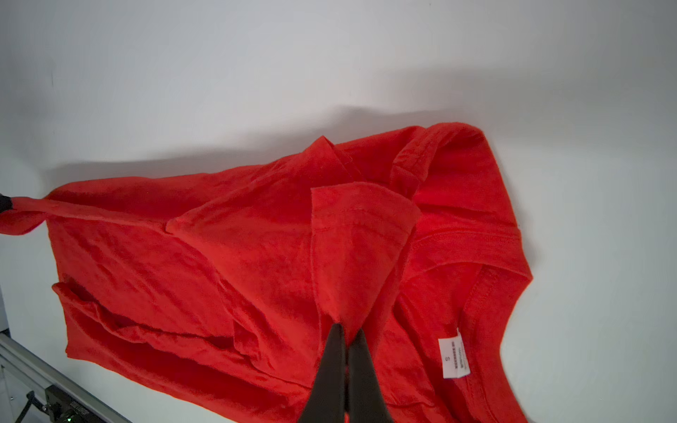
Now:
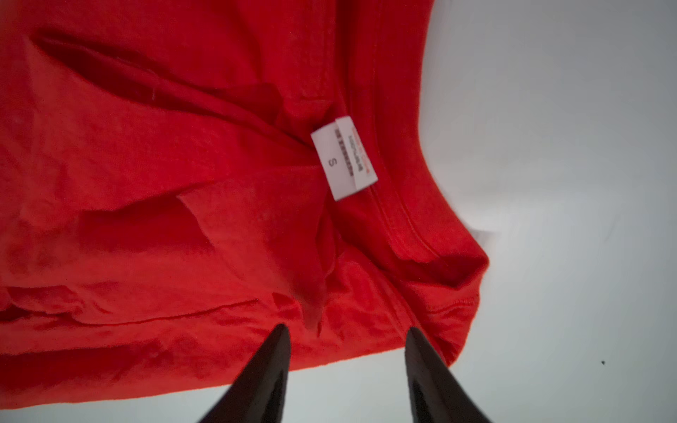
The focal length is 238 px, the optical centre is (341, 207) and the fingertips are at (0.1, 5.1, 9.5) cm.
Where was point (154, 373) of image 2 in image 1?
[280, 420]
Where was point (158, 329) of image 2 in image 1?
[292, 389]
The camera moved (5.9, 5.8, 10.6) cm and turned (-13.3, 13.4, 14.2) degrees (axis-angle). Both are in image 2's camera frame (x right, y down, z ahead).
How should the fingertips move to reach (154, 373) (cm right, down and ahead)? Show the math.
Same point in image 1: (280, 420)
Lens distortion: small
Without the rotation = (280, 420) rotated by (13.3, -13.4, -14.2) degrees = (276, 359)
Shift in x = 276 - 154 = 122 px
Pixels from centre = 276 - 341 = -65 px
Depth = (focal length * move right - pixels from centre * move ahead) / shift = (238 * 5.9 - (-65) * 10.6) / 122 = (1404.2 - (-689)) / 122 = 2093.2 / 122 = 17.2 cm
Right of the camera ≈ -13.6 cm
Down from the camera ≈ 11.3 cm
From the fingertips = (right, down, depth) - fingertips = (-13.6, 11.3, 17.2) - (0.1, 5.1, 9.5) = (-13.7, 6.2, 7.7) cm
Between the fingers? no
